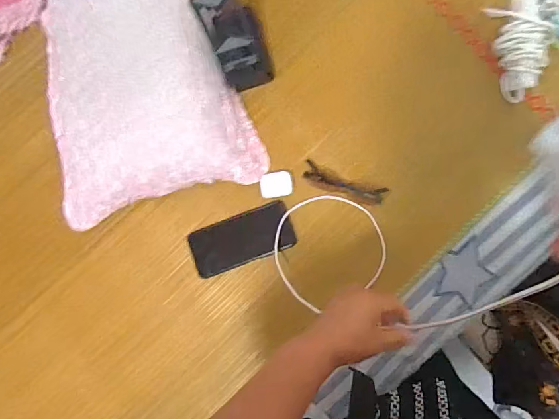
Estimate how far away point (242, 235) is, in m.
0.662
